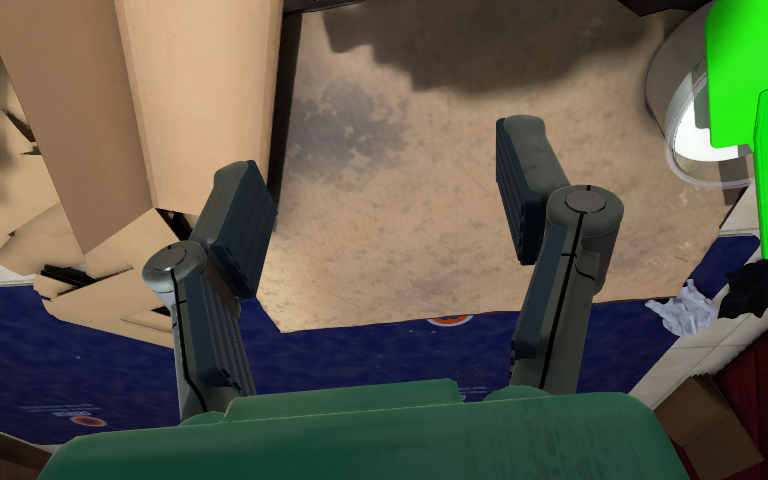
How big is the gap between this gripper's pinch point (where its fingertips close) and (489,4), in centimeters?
19.1

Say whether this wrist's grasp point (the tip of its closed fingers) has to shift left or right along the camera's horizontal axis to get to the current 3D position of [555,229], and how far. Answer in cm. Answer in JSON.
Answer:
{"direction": "right", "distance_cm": 3.7}

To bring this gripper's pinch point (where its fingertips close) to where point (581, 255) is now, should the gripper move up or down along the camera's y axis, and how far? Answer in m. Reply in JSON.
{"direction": "down", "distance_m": 0.021}

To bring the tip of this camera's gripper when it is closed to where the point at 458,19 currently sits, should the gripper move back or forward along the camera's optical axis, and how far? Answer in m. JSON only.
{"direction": "forward", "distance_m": 0.129}

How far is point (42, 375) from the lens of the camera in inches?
39.39

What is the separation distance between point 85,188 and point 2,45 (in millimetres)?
112

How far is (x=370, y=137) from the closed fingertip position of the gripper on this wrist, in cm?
20.4

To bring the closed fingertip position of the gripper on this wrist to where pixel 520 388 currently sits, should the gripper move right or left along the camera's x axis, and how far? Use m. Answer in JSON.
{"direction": "right", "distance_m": 0.022}

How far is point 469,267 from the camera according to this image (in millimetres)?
443

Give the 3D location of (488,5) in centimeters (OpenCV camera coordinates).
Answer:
(6.5, -14.7, 24.9)

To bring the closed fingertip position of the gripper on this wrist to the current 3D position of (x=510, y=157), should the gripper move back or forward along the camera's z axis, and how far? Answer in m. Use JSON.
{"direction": "back", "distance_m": 0.022}

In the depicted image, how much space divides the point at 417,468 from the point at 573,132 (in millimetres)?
332

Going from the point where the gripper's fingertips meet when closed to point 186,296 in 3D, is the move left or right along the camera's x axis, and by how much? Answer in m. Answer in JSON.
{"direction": "left", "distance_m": 0.041}

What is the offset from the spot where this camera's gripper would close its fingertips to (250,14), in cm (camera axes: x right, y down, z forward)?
(-8.3, -12.5, 12.6)

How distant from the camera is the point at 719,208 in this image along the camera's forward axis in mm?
377

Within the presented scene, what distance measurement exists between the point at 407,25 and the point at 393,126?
0.244 feet

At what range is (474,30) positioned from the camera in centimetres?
26.0

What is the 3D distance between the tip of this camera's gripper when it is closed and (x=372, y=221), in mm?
264

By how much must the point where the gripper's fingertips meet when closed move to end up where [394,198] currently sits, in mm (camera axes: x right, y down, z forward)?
(12, -21, 241)

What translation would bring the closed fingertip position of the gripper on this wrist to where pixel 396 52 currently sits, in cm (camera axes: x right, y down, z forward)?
(1.1, -11.0, 14.4)
